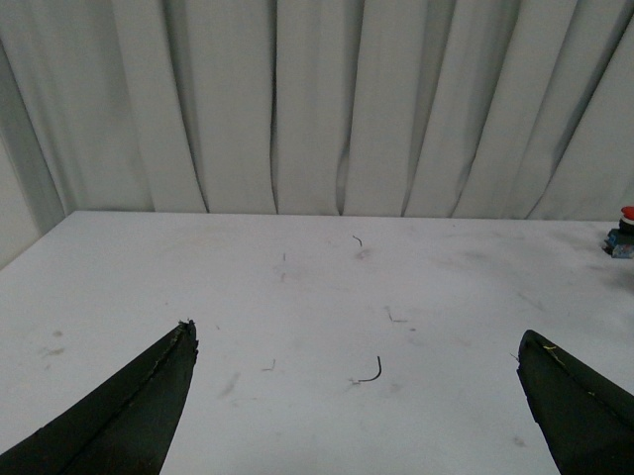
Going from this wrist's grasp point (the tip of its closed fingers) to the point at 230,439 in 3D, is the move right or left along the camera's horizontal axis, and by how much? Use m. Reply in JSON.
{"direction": "left", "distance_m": 0.084}

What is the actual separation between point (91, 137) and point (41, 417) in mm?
425

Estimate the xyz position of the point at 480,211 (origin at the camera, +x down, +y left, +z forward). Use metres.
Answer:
(-0.057, -0.291, 0.698)

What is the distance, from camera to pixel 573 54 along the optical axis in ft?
1.781

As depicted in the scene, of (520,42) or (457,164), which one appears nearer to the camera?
(520,42)

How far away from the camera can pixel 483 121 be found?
60.8 centimetres

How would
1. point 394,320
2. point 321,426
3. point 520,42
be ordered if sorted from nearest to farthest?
point 321,426 < point 394,320 < point 520,42

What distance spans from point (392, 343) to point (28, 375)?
38.0cm

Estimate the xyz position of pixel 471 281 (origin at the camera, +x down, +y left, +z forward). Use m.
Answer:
(0.054, -0.216, 0.554)

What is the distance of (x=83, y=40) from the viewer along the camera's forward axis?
529 mm

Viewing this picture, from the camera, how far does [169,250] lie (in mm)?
598

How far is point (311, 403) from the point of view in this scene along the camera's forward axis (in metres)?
0.375

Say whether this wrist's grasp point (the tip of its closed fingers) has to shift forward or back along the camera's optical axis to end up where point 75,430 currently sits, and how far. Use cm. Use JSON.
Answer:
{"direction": "back", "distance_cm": 3.8}

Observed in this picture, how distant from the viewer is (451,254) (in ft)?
1.999

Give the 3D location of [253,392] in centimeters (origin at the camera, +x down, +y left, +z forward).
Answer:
(14.5, 6.2, 38.4)

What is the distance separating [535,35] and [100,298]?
0.664m

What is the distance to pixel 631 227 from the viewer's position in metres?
0.596

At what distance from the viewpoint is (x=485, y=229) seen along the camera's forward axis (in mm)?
685

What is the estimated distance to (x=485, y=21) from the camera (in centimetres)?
52.6

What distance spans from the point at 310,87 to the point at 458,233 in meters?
0.340

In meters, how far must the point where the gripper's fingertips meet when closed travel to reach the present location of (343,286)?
0.438

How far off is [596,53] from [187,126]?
59.5 centimetres

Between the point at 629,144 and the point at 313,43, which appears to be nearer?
the point at 313,43

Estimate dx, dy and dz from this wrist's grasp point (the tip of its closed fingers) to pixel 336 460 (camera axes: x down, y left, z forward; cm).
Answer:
(16.0, -0.7, 22.6)

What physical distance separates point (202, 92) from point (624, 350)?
62.9 centimetres

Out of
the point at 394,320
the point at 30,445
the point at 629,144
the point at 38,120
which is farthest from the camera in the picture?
the point at 629,144

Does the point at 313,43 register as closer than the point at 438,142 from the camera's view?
Yes
